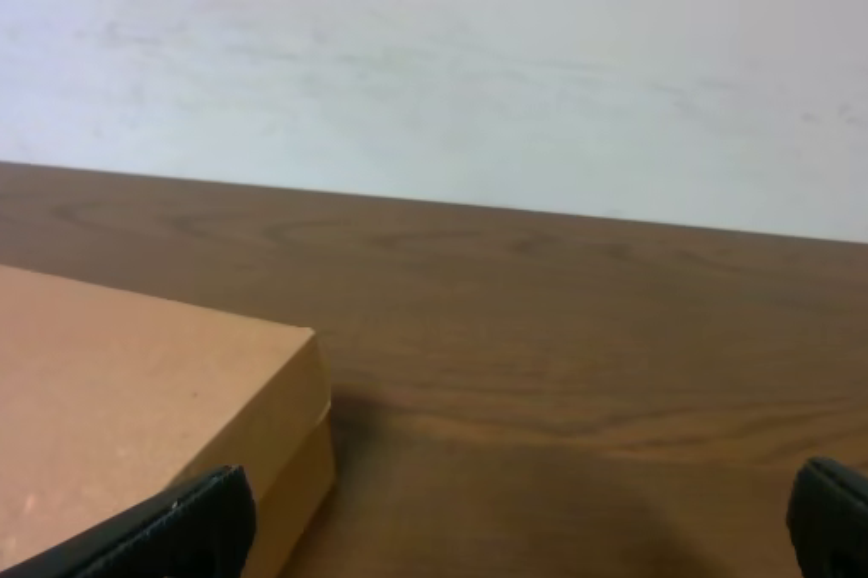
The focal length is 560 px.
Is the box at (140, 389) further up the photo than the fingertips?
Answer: yes
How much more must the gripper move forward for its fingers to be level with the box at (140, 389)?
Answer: 9.5 centimeters
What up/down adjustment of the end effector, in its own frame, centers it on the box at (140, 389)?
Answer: down: 3.9 centimeters
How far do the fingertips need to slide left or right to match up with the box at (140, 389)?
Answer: left: 13.7 centimeters
